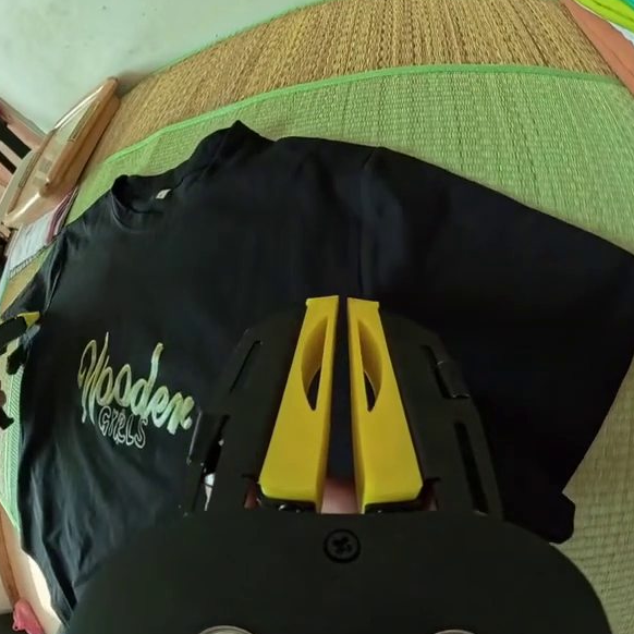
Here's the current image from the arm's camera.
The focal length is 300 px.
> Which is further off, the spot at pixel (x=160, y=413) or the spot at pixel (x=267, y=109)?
spot at pixel (x=267, y=109)
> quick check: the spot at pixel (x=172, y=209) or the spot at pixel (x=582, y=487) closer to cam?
spot at pixel (x=582, y=487)
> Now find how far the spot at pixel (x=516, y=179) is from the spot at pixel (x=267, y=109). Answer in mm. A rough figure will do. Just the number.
324
